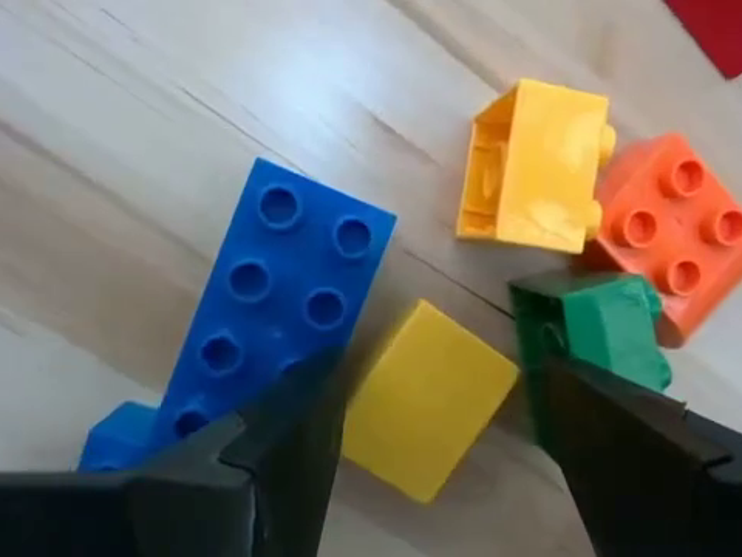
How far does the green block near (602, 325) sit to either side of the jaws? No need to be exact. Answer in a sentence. The side offset from the fingertips to the green block near (602, 325) works out to 3 cm right.
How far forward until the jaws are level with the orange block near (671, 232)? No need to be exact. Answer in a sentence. Along the tool axis, the orange block near (671, 232) sits beyond the tool tip by 2 cm.
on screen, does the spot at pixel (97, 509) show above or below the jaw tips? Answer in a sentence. The spot at pixel (97, 509) appears below the jaw tips in the picture.
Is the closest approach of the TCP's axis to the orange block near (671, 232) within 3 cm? No
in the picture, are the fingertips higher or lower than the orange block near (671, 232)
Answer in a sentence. In the picture, the fingertips appear lower than the orange block near (671, 232).
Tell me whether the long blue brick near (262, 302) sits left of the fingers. Yes
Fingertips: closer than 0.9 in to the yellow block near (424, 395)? Yes
